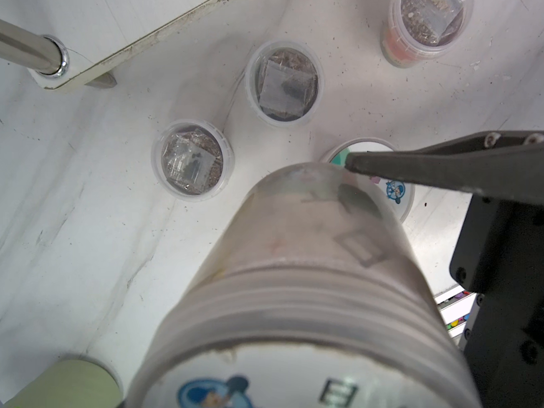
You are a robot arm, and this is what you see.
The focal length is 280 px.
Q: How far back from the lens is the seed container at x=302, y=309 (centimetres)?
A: Roughly 5.1 centimetres.
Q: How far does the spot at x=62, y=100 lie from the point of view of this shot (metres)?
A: Roughly 0.331 metres.
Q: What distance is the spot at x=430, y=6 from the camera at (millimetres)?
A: Roughly 233 millimetres.
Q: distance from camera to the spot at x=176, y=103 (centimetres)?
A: Roughly 32.1 centimetres.
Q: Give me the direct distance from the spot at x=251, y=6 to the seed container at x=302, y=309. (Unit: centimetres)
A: Roughly 32.5 centimetres.
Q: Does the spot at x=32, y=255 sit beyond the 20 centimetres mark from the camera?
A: Yes.
